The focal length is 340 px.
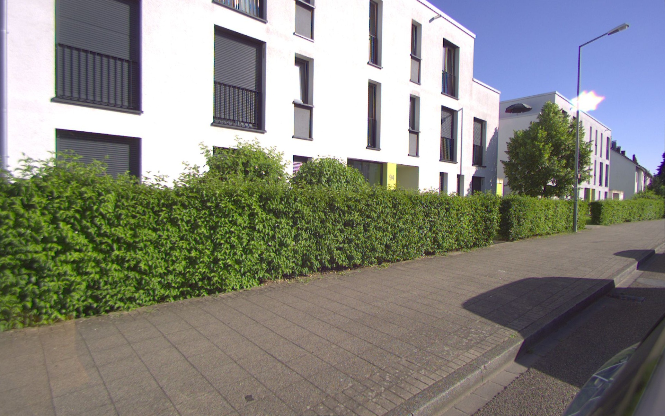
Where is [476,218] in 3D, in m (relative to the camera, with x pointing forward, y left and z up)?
(9.58, -4.14, -0.40)

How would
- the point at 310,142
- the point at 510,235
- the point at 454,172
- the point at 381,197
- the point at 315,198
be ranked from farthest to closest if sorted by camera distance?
1. the point at 454,172
2. the point at 510,235
3. the point at 310,142
4. the point at 381,197
5. the point at 315,198

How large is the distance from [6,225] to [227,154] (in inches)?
133

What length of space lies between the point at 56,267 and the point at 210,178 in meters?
2.08

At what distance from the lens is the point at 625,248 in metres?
10.3

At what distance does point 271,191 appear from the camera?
5.24 meters

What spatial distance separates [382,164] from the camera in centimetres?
1290

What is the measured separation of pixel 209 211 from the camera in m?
4.71

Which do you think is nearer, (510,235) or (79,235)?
(79,235)

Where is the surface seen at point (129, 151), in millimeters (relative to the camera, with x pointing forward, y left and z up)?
(7390, 4269, 1089)

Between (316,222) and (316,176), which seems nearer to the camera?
(316,222)

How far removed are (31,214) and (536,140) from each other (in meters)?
20.0

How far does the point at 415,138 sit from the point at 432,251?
249 inches

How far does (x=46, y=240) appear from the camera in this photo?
3.61m

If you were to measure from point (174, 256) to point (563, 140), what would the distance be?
1872cm

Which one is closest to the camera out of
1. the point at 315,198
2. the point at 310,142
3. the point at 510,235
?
the point at 315,198

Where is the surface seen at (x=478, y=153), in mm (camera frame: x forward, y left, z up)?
(17682, -7719, 2511)

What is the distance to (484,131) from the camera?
1799 centimetres

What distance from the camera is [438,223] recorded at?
8.26 metres

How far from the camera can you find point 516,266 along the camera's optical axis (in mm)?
7145

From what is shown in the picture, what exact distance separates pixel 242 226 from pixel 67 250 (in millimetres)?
2056

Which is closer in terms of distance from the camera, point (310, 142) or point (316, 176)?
point (316, 176)

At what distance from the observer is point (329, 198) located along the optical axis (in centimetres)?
606
